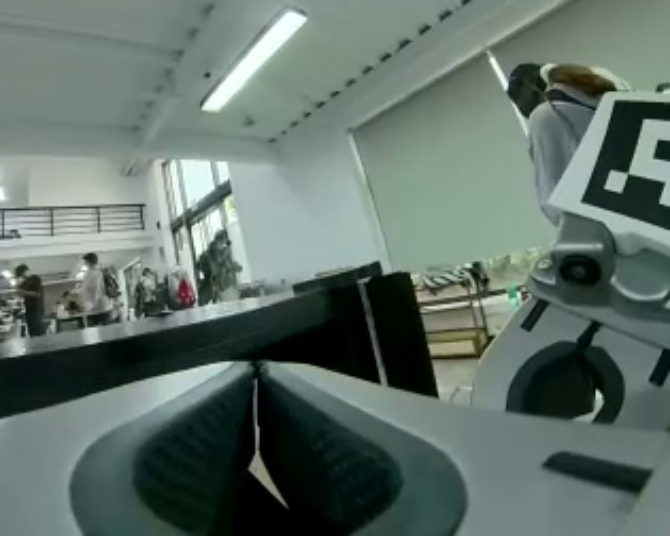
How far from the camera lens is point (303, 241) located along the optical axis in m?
4.66

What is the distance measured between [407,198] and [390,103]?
1144mm

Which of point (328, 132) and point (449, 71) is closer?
point (449, 71)

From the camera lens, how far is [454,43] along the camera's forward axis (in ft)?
9.40

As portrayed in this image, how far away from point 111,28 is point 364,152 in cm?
312.8

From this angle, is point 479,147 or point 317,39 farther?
point 479,147

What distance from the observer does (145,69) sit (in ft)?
6.80

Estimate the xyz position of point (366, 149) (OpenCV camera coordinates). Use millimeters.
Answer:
(439, -1467, 3928)

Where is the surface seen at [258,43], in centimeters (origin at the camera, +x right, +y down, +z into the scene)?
(-46.9, -153.8, 182.8)

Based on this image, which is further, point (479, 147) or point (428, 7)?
point (479, 147)

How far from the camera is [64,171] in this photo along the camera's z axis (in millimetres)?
3551

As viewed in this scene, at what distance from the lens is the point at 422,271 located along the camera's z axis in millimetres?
3991

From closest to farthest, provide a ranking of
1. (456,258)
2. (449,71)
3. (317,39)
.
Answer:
(317,39) < (449,71) < (456,258)

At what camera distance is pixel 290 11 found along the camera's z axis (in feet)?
5.42

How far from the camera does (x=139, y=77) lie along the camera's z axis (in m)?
2.14

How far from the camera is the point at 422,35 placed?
2.91 meters

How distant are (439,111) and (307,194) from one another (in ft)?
6.65

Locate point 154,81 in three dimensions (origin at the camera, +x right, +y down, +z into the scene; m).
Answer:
(-1.601, -1.686, 2.291)

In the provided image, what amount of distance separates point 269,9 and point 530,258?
3.42 metres

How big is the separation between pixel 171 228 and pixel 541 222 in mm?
4924

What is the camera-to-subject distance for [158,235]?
15.137 ft

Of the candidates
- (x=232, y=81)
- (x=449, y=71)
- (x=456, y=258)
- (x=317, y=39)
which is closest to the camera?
(x=232, y=81)

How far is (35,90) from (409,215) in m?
4.12
